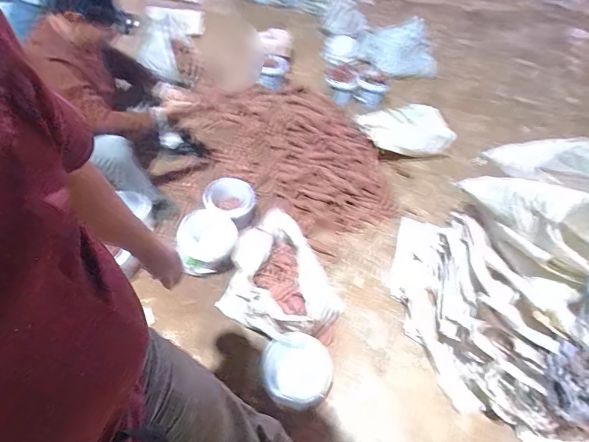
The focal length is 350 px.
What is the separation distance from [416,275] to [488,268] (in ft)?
1.509

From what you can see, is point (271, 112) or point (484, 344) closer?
point (484, 344)

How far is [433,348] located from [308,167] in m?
1.023

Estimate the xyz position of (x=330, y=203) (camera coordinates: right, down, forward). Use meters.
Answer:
(0.180, -0.089, 1.746)

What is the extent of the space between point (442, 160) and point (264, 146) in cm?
103.5

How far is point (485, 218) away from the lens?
1094 mm

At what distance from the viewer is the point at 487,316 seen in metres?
0.982

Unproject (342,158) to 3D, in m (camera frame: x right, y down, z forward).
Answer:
(0.260, -0.338, 1.871)

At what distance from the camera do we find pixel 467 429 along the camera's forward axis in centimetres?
114.6

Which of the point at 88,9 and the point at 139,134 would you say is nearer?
the point at 88,9

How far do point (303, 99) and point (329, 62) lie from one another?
555 millimetres

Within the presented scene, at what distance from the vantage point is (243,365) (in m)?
1.343

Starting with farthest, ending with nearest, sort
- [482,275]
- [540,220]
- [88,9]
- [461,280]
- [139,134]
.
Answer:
[139,134] → [88,9] → [461,280] → [482,275] → [540,220]

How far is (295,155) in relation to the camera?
191.1 cm

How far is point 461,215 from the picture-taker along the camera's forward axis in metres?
1.210

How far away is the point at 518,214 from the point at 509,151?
0.318 m

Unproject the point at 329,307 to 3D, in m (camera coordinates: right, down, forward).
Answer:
(0.142, 0.355, 1.430)

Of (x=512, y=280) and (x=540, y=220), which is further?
(x=512, y=280)

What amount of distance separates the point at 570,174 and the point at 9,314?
1240mm

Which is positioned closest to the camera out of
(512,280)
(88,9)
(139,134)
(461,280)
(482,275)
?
(512,280)

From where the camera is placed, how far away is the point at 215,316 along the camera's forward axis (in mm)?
1413

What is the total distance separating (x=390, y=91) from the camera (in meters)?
2.561

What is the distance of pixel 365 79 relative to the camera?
233.7 centimetres
